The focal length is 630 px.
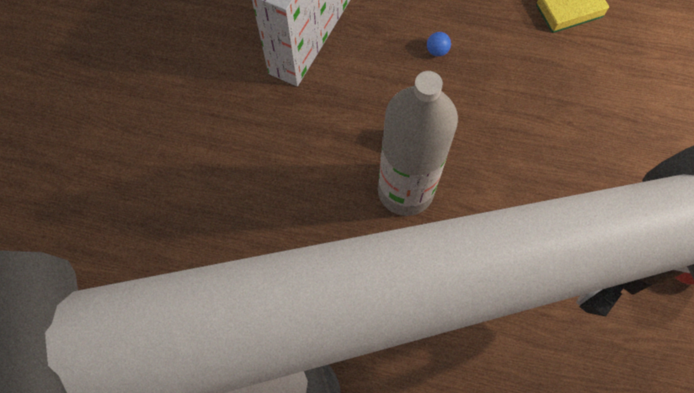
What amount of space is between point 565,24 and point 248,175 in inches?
23.29

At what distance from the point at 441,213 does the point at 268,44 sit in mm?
372

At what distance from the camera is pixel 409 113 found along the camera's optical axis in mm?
728

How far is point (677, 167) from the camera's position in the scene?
1.645ft

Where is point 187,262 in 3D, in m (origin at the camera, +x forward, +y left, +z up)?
(0.944, 0.237, -0.099)

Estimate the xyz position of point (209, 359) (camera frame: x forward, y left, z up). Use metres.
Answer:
(0.316, 0.068, -0.081)

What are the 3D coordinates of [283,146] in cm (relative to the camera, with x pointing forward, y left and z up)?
(101.4, 10.2, 8.1)

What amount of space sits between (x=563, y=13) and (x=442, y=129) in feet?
1.551

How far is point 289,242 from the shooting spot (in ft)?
3.133

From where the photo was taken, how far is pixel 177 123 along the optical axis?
1030mm

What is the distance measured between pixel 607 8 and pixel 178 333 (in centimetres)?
100.7

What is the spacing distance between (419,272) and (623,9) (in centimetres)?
93.9

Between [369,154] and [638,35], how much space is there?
51.7cm

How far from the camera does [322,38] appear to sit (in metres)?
1.063

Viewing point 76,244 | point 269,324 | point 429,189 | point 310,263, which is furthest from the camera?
point 76,244

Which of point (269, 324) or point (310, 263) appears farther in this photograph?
point (310, 263)

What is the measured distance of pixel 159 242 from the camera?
95.6 cm

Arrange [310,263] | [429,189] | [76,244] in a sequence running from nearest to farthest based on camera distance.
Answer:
1. [310,263]
2. [429,189]
3. [76,244]

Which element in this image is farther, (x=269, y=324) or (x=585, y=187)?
(x=585, y=187)

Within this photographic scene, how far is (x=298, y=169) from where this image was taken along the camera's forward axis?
3.277 ft

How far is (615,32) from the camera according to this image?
108.9 cm

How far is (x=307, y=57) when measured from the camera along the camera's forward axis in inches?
40.86
